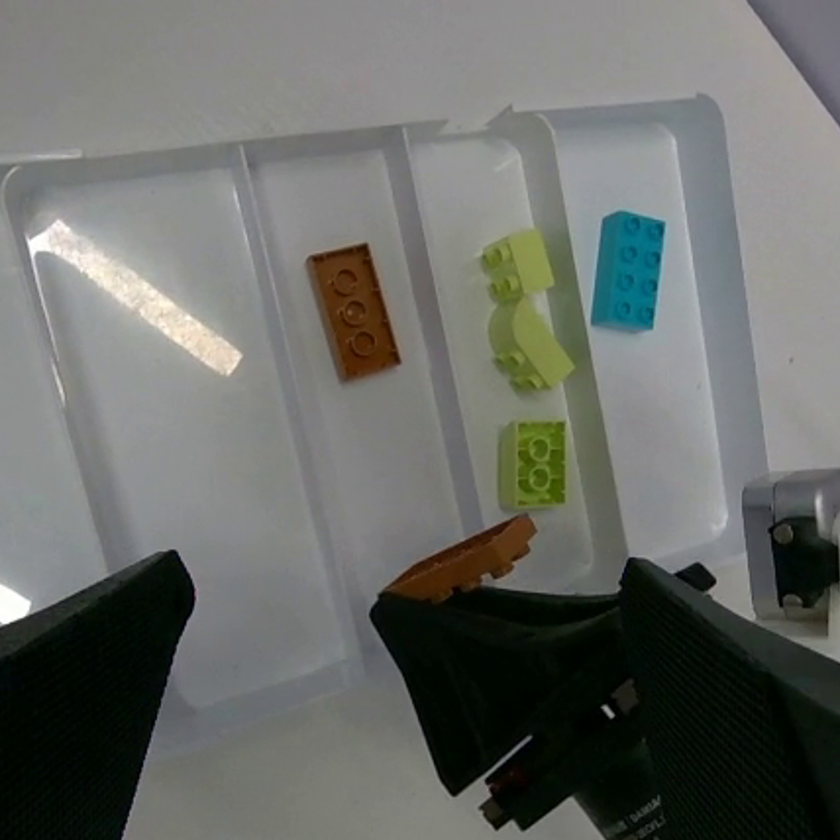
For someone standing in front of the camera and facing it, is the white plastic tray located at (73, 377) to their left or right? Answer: Right
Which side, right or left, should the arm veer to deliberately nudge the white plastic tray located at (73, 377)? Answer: Left
